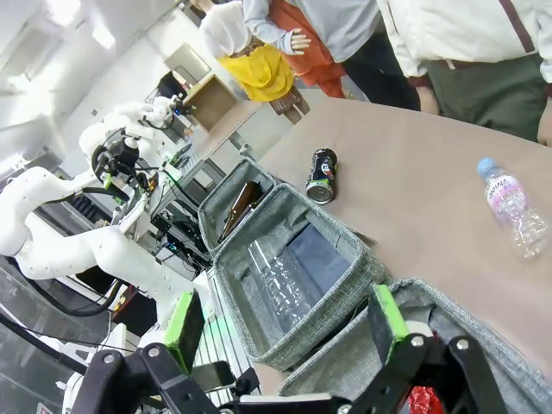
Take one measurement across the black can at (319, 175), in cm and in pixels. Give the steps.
True size ≈ 5.3 cm
Edges: (310, 174), (334, 177)
Size in the image = √((334 - 310)² + (177 - 174)²) = 24 px
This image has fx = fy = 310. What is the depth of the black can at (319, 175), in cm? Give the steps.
Depth = focal length × true size / size in the image = 310 × 5.3 / 24 = 68.5 cm
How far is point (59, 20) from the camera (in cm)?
197.4
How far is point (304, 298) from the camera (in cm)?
51.3
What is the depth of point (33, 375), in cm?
201.7
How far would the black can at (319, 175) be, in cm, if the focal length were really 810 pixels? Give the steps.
Depth = focal length × true size / size in the image = 810 × 5.3 / 24 = 178.9 cm
